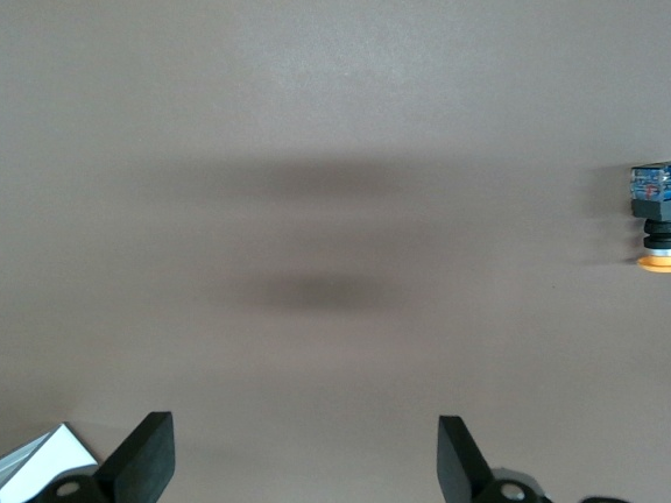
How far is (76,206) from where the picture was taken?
1.195 ft

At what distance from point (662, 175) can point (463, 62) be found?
0.163 m

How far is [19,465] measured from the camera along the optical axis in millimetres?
380

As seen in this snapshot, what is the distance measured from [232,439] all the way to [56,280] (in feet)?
0.700

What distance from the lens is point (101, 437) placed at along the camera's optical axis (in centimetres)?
42.9

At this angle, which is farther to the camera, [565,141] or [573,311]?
[573,311]

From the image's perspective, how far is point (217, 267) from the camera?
0.376 metres

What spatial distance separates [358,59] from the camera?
32.8 cm

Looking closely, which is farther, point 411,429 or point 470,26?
point 411,429

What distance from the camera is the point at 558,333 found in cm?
38.7

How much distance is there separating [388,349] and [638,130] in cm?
26.1

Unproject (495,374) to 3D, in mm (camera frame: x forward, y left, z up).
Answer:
(400, -144, -111)

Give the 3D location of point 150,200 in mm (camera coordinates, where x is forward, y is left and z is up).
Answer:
(362, 148, 40)

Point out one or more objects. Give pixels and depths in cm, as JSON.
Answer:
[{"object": "orange-yellow-capped button", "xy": [665, 214], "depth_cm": 31.9}]

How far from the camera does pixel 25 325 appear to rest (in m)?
0.396

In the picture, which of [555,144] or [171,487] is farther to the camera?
[171,487]

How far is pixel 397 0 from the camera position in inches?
12.43

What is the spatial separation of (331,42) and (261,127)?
0.079m
